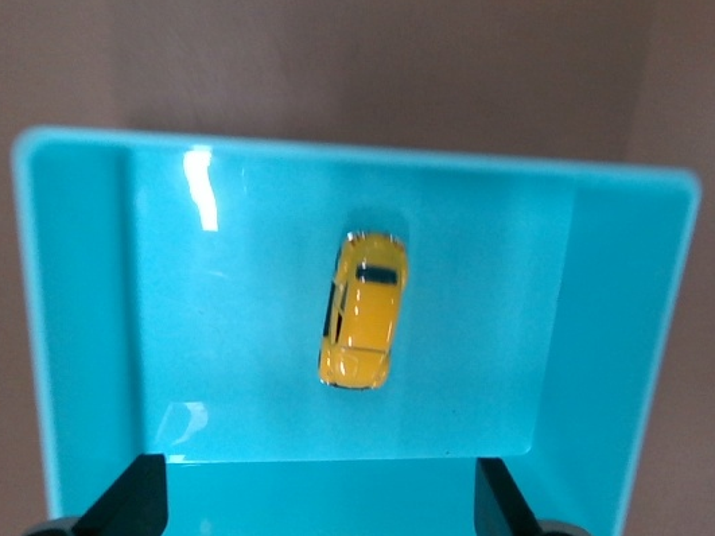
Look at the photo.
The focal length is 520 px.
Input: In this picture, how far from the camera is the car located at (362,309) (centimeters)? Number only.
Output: 27.8
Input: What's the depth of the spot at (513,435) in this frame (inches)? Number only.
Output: 13.7
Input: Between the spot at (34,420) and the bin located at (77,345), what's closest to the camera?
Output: bin located at (77,345)
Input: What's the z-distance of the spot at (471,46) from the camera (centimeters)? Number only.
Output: 27.6
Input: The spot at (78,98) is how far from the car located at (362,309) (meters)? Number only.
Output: 0.181
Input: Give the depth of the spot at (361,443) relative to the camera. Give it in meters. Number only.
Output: 0.336
